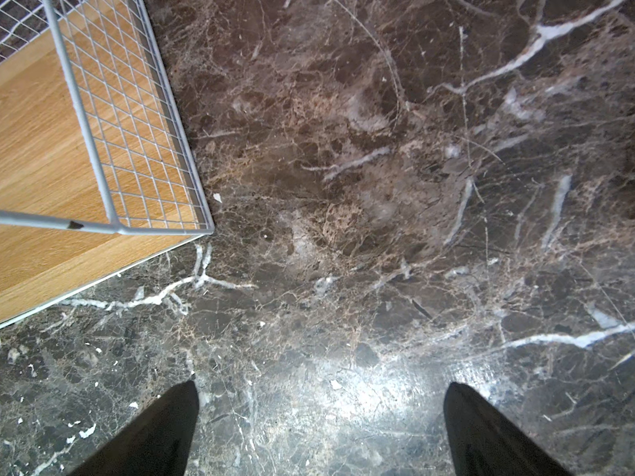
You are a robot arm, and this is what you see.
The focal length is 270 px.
Depth estimate for the point at (293, 412), please.
Roughly 20.0 cm.
Of the point at (624, 327) and the point at (211, 48), which sits deeper in the scene?
The point at (211, 48) is more distant.
What is the distance between the point at (293, 412) and the point at (602, 280), measured point to point?
I get 21.8 cm.
Work out how far the point at (473, 128) is from the camera's viewpoint.
17.3 cm from the camera.
Of the point at (474, 261) and the point at (2, 342), is the latter farther from the camera? True or false?
True.
how far away is the point at (602, 280) from the camera in this shot
About 16.0 cm from the camera.
Please determine how far apart the point at (2, 342) and the point at (211, 48) are.
Roughly 32.4 cm.
